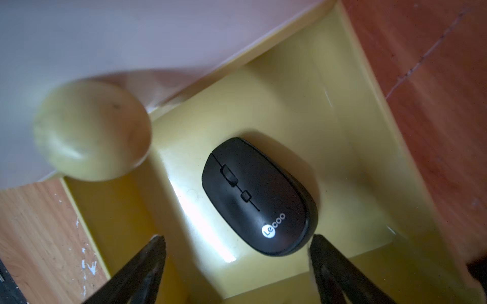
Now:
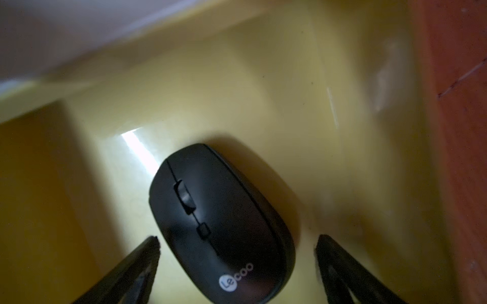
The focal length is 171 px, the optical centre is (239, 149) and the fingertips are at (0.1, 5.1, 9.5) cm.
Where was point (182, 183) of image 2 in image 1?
[226, 166]
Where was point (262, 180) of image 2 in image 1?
[284, 159]
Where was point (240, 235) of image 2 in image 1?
[272, 195]
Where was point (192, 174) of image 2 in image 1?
[232, 159]
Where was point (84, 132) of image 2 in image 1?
[150, 146]
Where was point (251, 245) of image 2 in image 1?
[281, 201]
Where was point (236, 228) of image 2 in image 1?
[269, 191]
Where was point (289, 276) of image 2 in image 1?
[316, 224]
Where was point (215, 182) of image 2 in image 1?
[249, 160]
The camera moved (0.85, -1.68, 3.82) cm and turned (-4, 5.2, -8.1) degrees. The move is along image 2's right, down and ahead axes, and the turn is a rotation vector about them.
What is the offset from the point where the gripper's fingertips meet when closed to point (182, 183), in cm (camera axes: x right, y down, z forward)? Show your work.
In image 1: (226, 166)
Lens distortion: small
Without the rotation = (226, 166) rotated by (4, -5.2, 8.1) degrees = (209, 151)
Parallax in y = 151 - 183 = -32 px
Pixels from centre = 151 - 149 = 2 px
Depth = (focal length × move down - pixels from centre × move ahead) / parallax = (171 × (-1.68) - 2 × 3.82) / (-32) = (-287.28 - 7.64) / (-32) = -294.92 / (-32) = 9.2 cm
Right of the camera = (x - centre x) × depth / focal length = (182 - 239) × 9.2 / 171 = -3.1 cm
Down from the camera = (y - centre y) × depth / focal length = (183 - 149) × 9.2 / 171 = 1.8 cm
From the fingertips = (right, down, depth) - fingertips = (-3.1, 1.8, 9.2) - (0.1, 5.1, 9.5) = (-3.2, -3.3, -0.3) cm
Between the fingers? no
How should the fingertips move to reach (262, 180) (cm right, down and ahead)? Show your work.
In image 1: (284, 159)
Lens distortion: small
Without the rotation = (284, 159) rotated by (4, -5.2, 8.1) degrees = (267, 152)
Parallax in y = 152 - 180 = -28 px
Pixels from centre = 152 - 149 = 3 px
Depth = (focal length × move down - pixels from centre × move ahead) / parallax = (171 × (-1.68) - 3 × 3.82) / (-28) = (-287.28 - 11.46) / (-28) = -298.74 / (-28) = 10.7 cm
Right of the camera = (x - centre x) × depth / focal length = (262 - 239) × 10.7 / 171 = 1.4 cm
Down from the camera = (y - centre y) × depth / focal length = (180 - 149) × 10.7 / 171 = 1.9 cm
From the fingertips = (right, down, depth) - fingertips = (1.4, 1.9, 10.7) - (0.1, 5.1, 9.5) = (1.3, -3.2, 1.2) cm
Between the fingers? no
